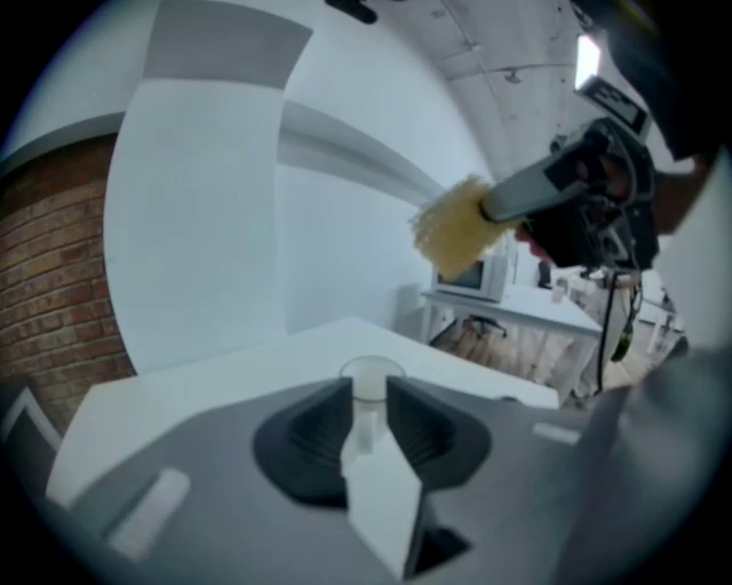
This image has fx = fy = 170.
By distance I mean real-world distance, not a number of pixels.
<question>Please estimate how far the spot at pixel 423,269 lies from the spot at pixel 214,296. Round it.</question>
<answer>140 centimeters</answer>
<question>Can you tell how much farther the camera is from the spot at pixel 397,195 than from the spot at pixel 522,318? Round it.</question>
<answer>36 centimeters</answer>
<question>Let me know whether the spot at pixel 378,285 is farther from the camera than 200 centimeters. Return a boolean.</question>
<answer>False</answer>
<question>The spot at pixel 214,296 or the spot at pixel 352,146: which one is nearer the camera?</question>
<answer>The spot at pixel 214,296</answer>
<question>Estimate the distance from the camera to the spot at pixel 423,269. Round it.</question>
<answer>143 centimeters</answer>
